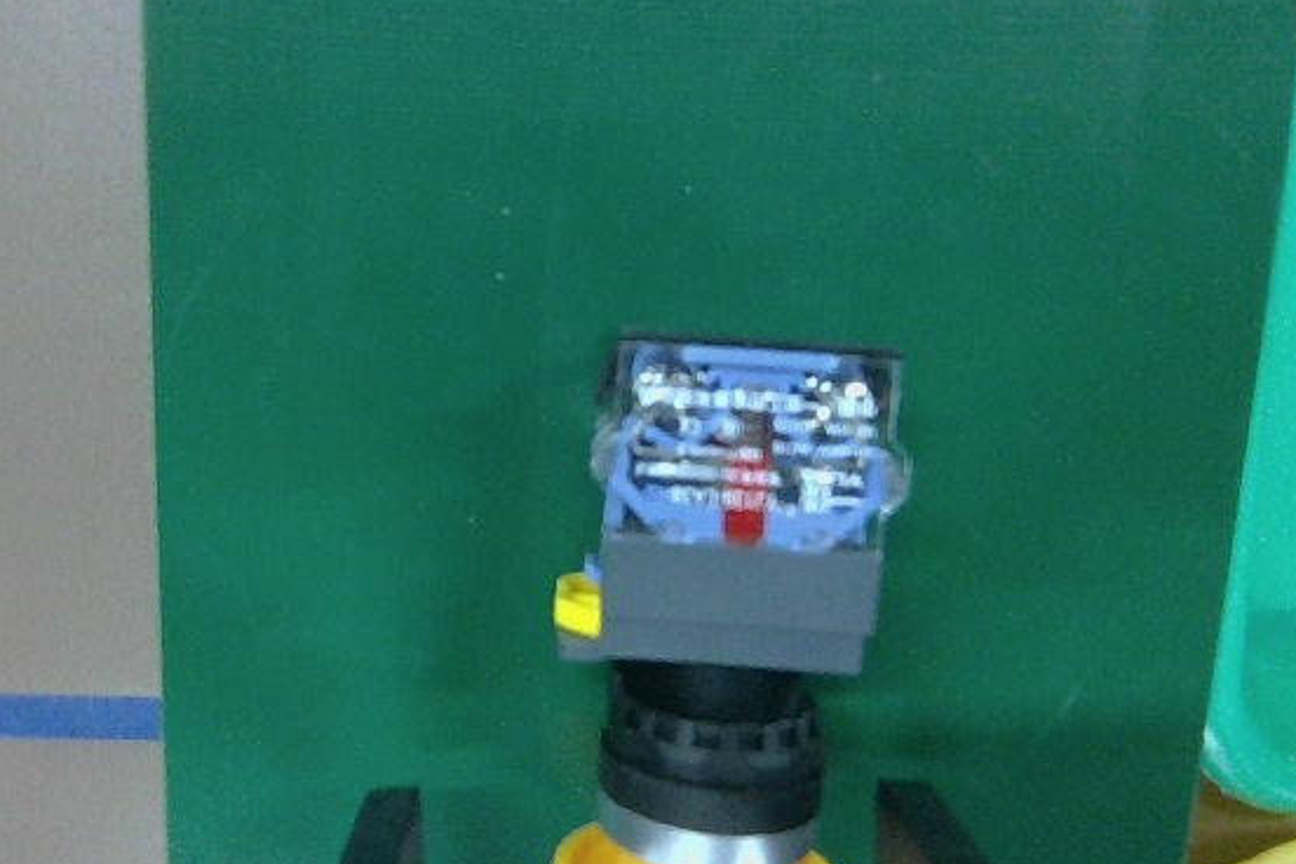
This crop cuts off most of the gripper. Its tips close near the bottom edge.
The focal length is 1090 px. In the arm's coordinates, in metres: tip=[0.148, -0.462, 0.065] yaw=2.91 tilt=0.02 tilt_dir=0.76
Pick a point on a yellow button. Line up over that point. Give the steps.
Yellow button: at (738, 588)
Going straight down, the gripper lands at: (646, 837)
Gap right in the image: about 0.011 m
Gap up in the image: about 0.043 m
Image right, in the arm's axes = (cos(yaw), sin(yaw)) = (cos(2.91), sin(2.91)) = (-0.973, 0.230)
Image up, in the arm's axes = (-sin(yaw), cos(yaw)) = (-0.230, -0.973)
Move = gap right * image right + gap up * image up = 0.011 * (-0.973, 0.230) + 0.043 * (-0.230, -0.973) = (-0.021, -0.039) m
New position = tip + move = (0.148, -0.462) + (-0.021, -0.039) = (0.127, -0.501) m
Distance to move = sqrt((-0.021)^2 + (-0.039)^2) = 0.044 m
Already lined up (within 0.02 m)? 0.044 >= 0.02, so no
